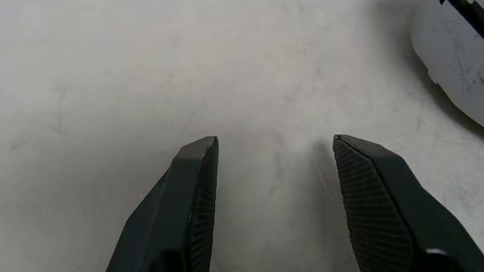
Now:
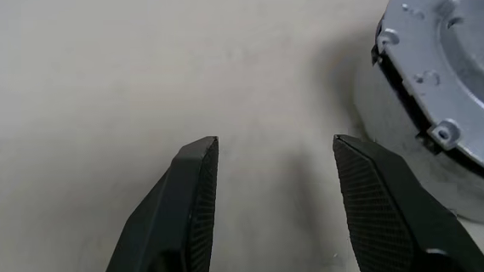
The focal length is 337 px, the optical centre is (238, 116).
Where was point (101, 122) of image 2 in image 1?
[151, 65]
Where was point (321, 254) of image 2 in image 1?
hidden
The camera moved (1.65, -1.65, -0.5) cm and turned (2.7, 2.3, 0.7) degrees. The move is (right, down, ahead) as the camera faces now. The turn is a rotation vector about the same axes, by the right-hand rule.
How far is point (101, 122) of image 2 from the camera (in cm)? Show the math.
Match in image 1: (151, 65)
Lens distortion: small
Without the rotation = (151, 65) rotated by (-2.7, -2.3, -0.7) degrees = (136, 82)
Shift in y = 82 - 122 = -40 px
Pixels from centre = 82 - 116 = -34 px
Depth = (focal length × move down - pixels from centre × move ahead) / shift = (337 × (-1.65) - (-34) × (-0.5)) / (-40) = (-556.05 - 17) / (-40) = -573.05 / (-40) = 14.3 cm
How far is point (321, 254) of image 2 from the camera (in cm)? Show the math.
Match in image 1: hidden, so can't triangulate
Estimated depth ≈ 11.0 cm
